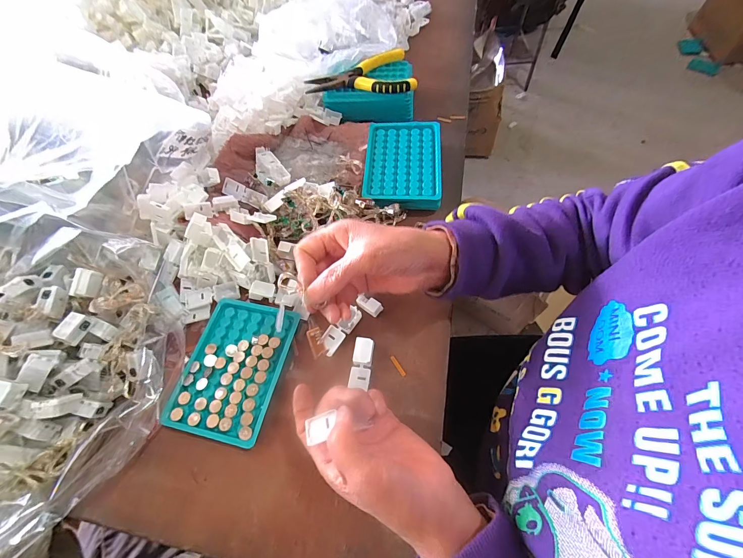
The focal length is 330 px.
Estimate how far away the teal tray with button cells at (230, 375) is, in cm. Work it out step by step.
Edges: (255, 303), (204, 437)
Real span across the view ≈ 14.2 cm
Span in pixels = √((255 - 204)² + (437 - 303)²) = 143 px
Depth = focal length × real span / span in pixels = 330 × 14.2 / 143 = 32.8 cm
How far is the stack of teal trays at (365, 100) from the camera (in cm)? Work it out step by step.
Edges: (322, 94), (414, 94)
Real span across the view ≈ 14.0 cm
Span in pixels = 414 - 322 = 92 px
Depth = focal length × real span / span in pixels = 330 × 14.0 / 92 = 50.2 cm
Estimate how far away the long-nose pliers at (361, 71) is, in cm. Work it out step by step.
Edges: (305, 81), (417, 84)
Real span across the view ≈ 16.5 cm
Span in pixels = √((417 - 305)² + (84 - 81)²) = 112 px
Depth = focal length × real span / span in pixels = 330 × 16.5 / 112 = 48.6 cm
